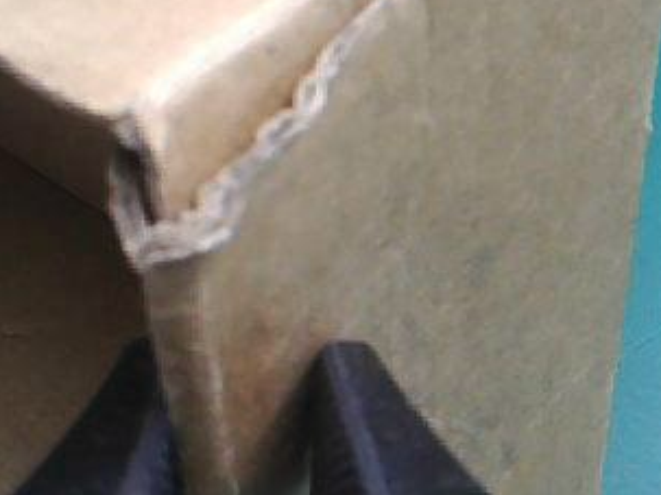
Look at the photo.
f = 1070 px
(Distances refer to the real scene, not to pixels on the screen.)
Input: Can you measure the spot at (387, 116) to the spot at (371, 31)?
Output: roughly 11 millimeters
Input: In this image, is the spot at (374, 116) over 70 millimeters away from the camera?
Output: yes
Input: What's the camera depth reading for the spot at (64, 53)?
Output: roughly 88 millimeters
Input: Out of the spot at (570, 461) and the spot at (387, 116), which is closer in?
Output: the spot at (387, 116)
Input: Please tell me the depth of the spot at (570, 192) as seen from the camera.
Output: roughly 155 millimeters
